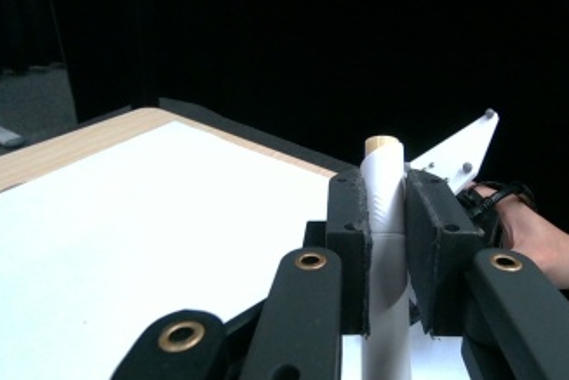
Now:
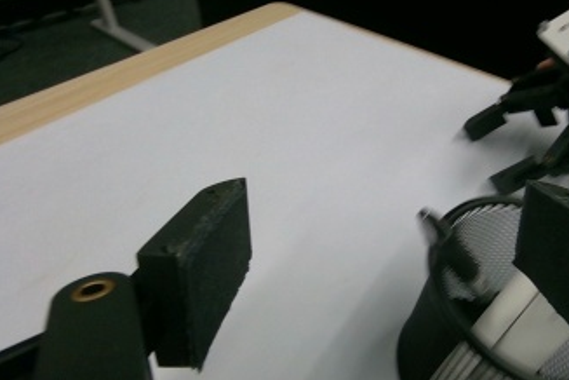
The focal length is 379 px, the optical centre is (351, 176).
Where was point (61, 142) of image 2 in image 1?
out of view
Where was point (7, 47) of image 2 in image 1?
out of view
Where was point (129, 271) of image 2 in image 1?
out of view
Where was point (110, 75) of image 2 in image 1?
out of view
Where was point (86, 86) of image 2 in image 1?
out of view
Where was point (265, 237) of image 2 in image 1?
out of view
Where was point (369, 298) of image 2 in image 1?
out of view
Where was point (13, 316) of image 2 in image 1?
out of view
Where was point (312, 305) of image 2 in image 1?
out of view
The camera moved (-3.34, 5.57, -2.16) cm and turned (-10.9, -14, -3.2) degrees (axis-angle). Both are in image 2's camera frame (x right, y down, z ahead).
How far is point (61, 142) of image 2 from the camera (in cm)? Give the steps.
Match in image 1: out of view, so can't triangulate
Depth by eye ~ 32.8 cm
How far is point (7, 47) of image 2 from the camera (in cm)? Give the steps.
Match in image 1: out of view, so can't triangulate
Depth by eye ~ 180.8 cm
